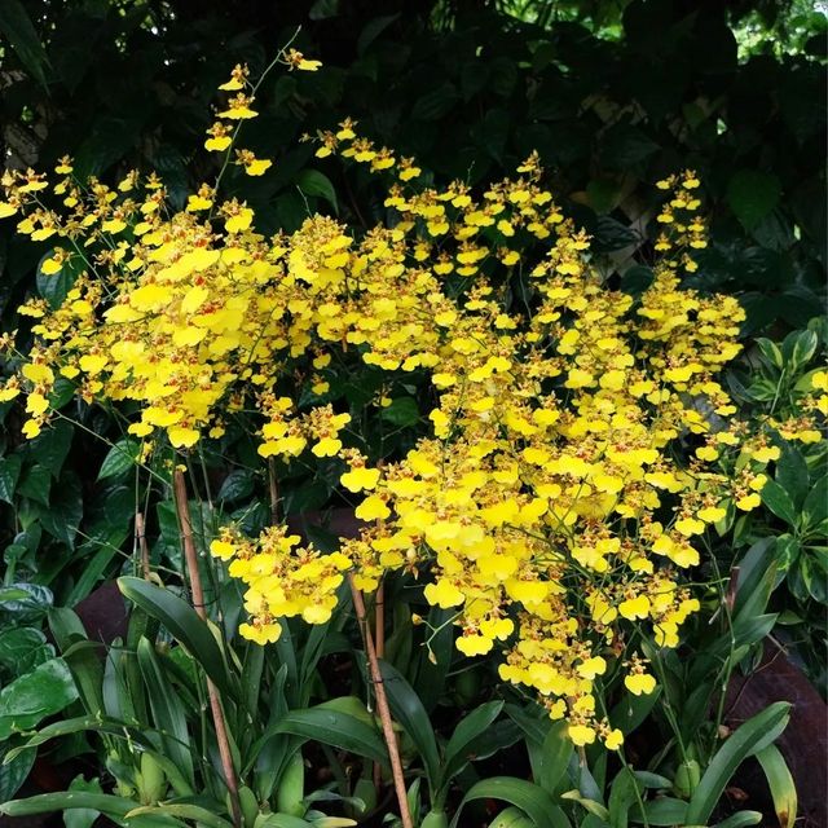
the long strap-shaped leaf located at (183, 628) physical width (metres) = 0.04
dist the bamboo stake located at (142, 545) to the broad green leaf located at (166, 709) (metres) = 0.24
d(the wooden stake located at (202, 613), the long strap-shaped leaf located at (183, 628)) (metres) = 0.08
